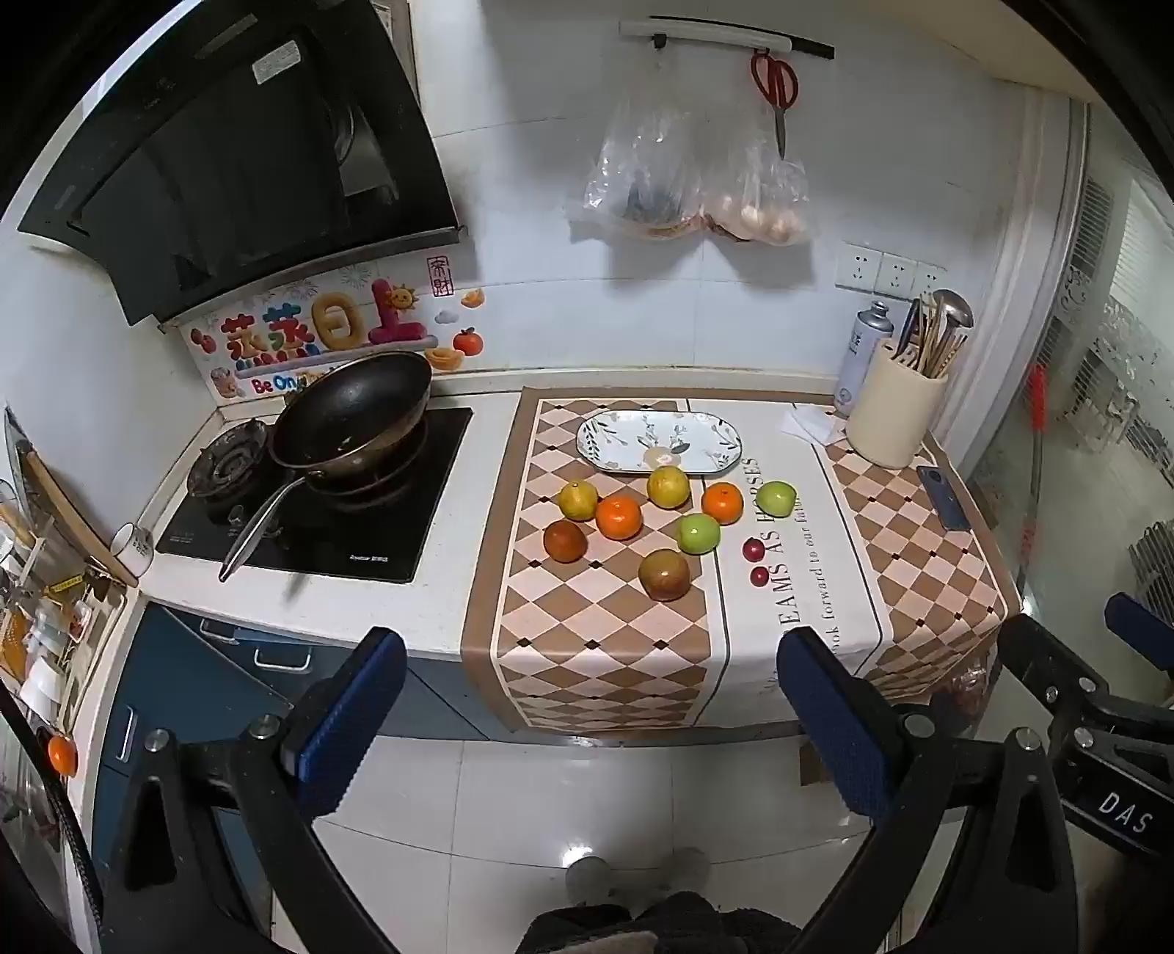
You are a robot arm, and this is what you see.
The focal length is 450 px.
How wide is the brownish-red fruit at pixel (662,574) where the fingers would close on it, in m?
about 0.063 m
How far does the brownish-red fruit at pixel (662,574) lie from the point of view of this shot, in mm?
about 534 mm
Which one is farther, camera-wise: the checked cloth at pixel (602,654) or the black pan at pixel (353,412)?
the black pan
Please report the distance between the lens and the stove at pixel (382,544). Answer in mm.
about 639 mm
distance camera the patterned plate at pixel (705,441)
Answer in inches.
about 29.9 in
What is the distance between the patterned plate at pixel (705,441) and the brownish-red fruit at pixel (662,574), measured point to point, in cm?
about 31.6 cm
